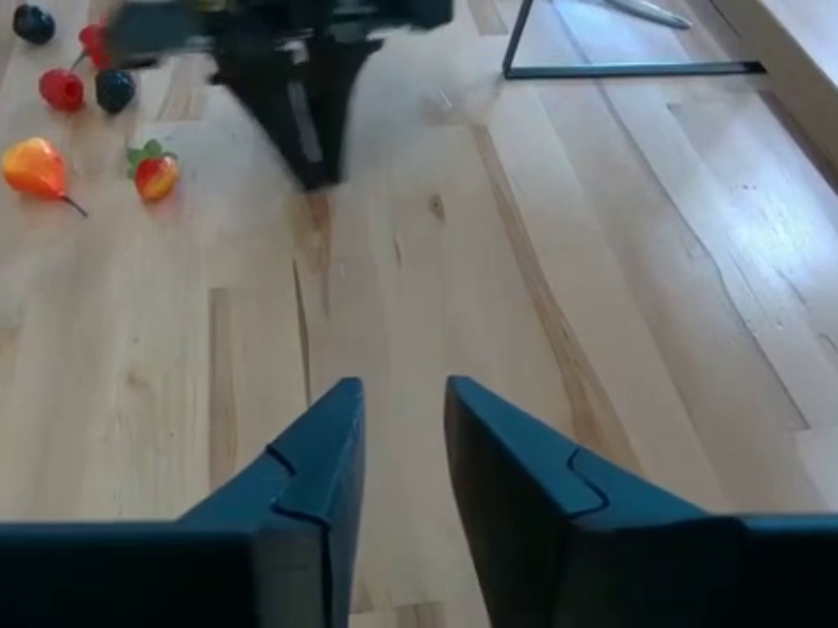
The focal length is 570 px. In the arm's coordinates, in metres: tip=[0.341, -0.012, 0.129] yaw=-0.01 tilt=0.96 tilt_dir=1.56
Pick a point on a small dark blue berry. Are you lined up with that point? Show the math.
Small dark blue berry: pixel (41, 35)
Going straight down, the gripper lands at: (385, 556)
Error right in the image ≈ -0.226 m
Error up in the image ≈ 0.319 m
Image right, in the arm's axes = (cos(yaw), sin(yaw)) = (cos(-0.01), sin(-0.01)) = (1.000, -0.010)
Image up, in the arm's axes = (-sin(yaw), cos(yaw)) = (0.010, 1.000)
Move = error right * image right + error up * image up = -0.226 * (1.000, -0.010) + 0.319 * (0.010, 1.000) = (-0.223, 0.321) m
New position = tip + move = (0.341, -0.012) + (-0.223, 0.321) = (0.118, 0.309) m
Length of the move = sqrt((-0.223)^2 + 0.321^2) = 0.391 m
Lined up (within 0.02 m)? 0.391 >= 0.02, so no
